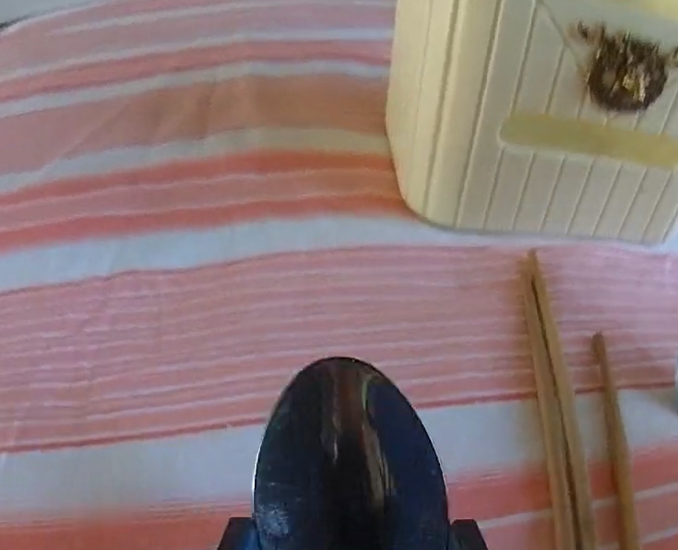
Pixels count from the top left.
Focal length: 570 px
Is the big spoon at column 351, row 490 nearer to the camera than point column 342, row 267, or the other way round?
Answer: Pretty sure it's the big spoon at column 351, row 490.
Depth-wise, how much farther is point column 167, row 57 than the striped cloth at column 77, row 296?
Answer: That's about 19.0 cm.
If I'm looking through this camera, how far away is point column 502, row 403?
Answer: Roughly 19.6 cm.
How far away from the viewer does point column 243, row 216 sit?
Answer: Around 26.6 cm.
